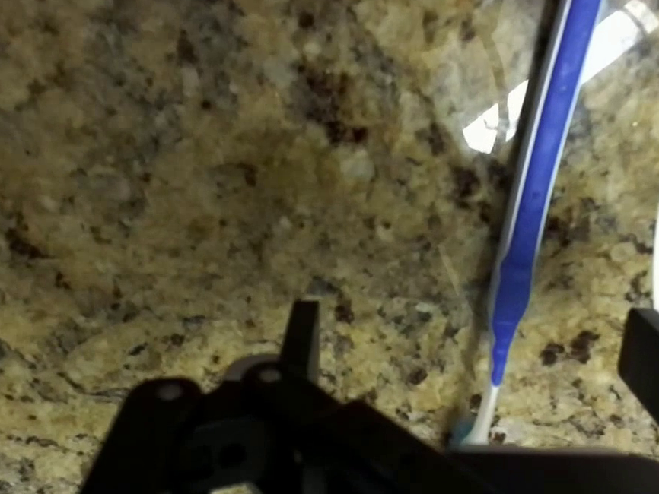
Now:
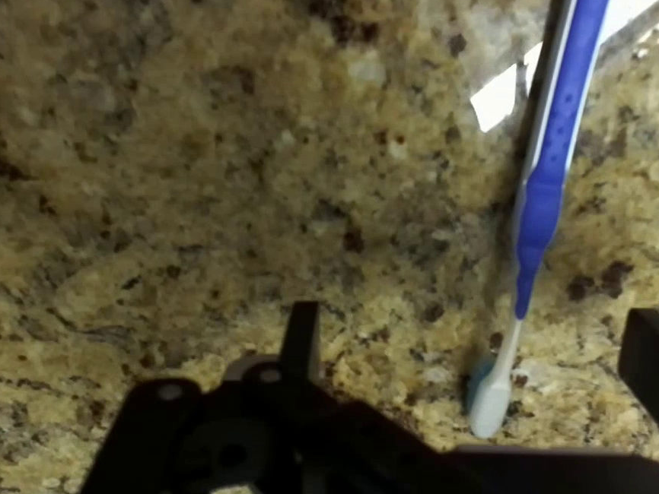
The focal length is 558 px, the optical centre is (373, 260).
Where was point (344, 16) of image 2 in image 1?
[337, 121]
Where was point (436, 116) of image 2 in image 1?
[419, 205]
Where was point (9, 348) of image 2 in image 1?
[20, 408]
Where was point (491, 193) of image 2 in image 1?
[469, 271]
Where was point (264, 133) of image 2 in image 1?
[264, 219]
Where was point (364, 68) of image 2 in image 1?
[355, 165]
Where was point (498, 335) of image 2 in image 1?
[478, 396]
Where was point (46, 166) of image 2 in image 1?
[63, 247]
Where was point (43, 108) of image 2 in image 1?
[64, 196]
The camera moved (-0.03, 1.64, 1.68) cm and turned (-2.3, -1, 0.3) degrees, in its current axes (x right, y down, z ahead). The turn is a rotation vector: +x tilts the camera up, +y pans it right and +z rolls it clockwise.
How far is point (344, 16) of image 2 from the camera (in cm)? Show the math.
Same point in image 1: (337, 121)
Lens distortion: small
With the camera's turn undone = (337, 121) rotated by (2.3, 1, -0.3) degrees = (346, 97)
Parallax in y = 97 - 16 = 81 px
Pixels from centre = 97 - 260 = -163 px
Depth = (focal length × move down - pixels from centre × move ahead) / parallax = (558 × 1.64 - (-163) × 1.68) / 81 = (915.12 - (-273.84)) / 81 = 1188.96 / 81 = 14.7 cm
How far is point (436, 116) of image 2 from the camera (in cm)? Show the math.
Same point in image 1: (419, 205)
Lens distortion: small
With the camera's turn undone = (419, 205) rotated by (2.3, 1, -0.3) degrees = (429, 182)
Parallax in y = 182 - 116 = 66 px
Pixels from centre = 182 - 260 = -78 px
Depth = (focal length × move down - pixels from centre × move ahead) / parallax = (558 × 1.64 - (-78) × 1.68) / 66 = (915.12 - (-131.04)) / 66 = 1046.16 / 66 = 15.9 cm
